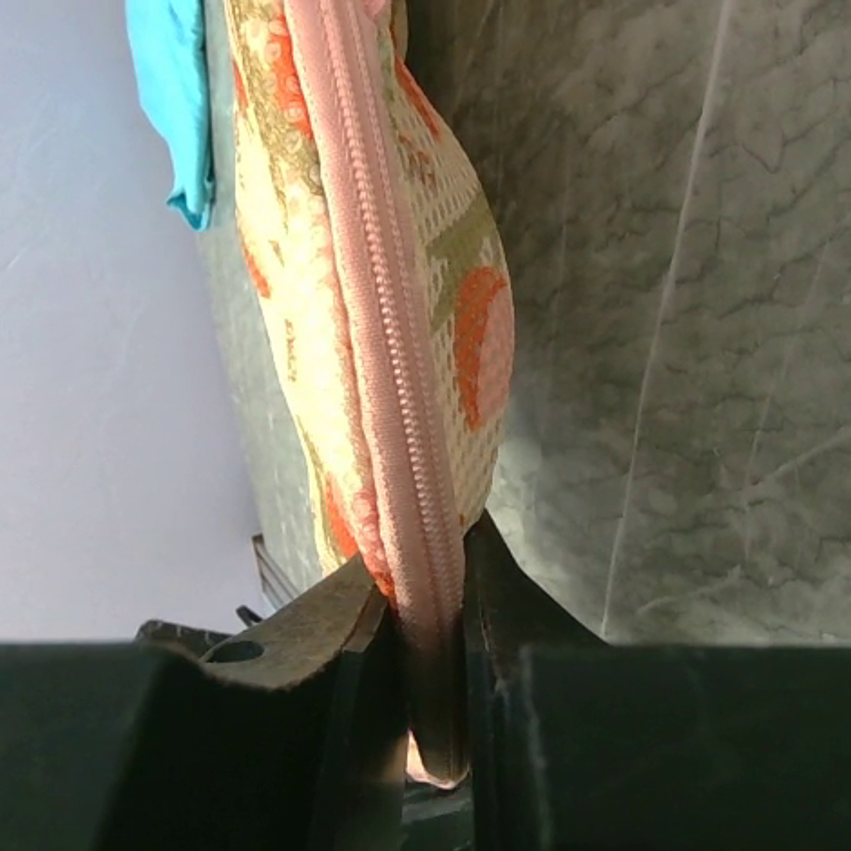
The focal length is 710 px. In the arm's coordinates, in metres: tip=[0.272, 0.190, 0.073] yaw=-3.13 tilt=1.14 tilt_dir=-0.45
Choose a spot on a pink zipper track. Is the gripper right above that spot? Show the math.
Pink zipper track: pixel (334, 31)
Where the gripper would land: (668, 455)
Gap right in the picture ~ 0.011 m (measured in the arm's xy plane; from this camera angle, the point appears left of the landing spot)
Gap up in the picture ~ 0.088 m
Picture right, in the arm's axes = (cos(yaw), sin(yaw)) = (cos(-3.13), sin(-3.13)) = (-1.000, -0.012)
Picture up, in the arm's axes = (-sin(yaw), cos(yaw)) = (0.012, -1.000)
Move = gap right * picture right + gap up * picture up = 0.011 * (-1.000, -0.012) + 0.088 * (0.012, -1.000) = (-0.010, -0.088) m
Goal = tip + move = (0.272, 0.190) + (-0.010, -0.088) = (0.262, 0.102) m
Distance to move = sqrt((-0.010)**2 + (-0.088)**2) = 0.089 m
Lined up (within 0.02 m)? 0.089 >= 0.02, so no
